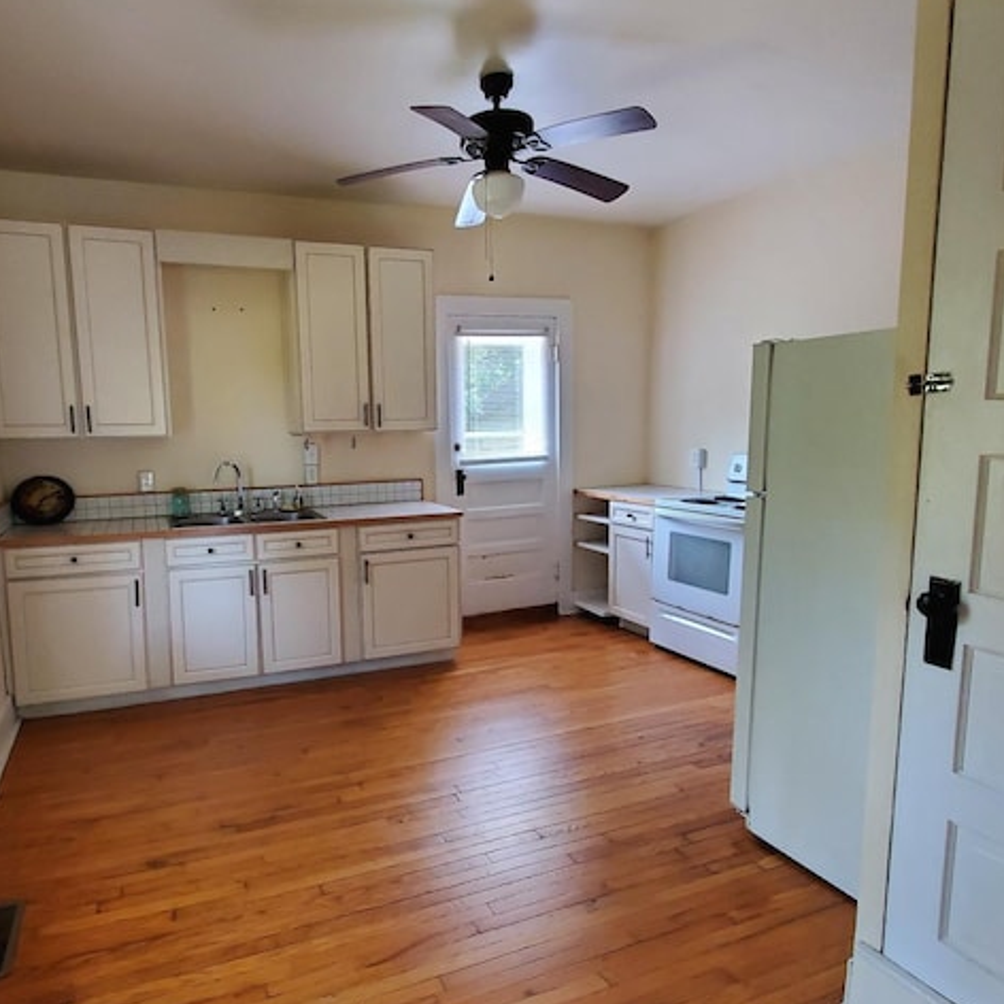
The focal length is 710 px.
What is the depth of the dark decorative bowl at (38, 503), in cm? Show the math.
Edges: (8, 500), (76, 500)
Real size ≈ 36.4 cm
Size in the image = 76 - 8 = 68 px
Distance from the camera = focal length · real size / size in the image = 710 · 36.4 / 68 = 380.1 cm
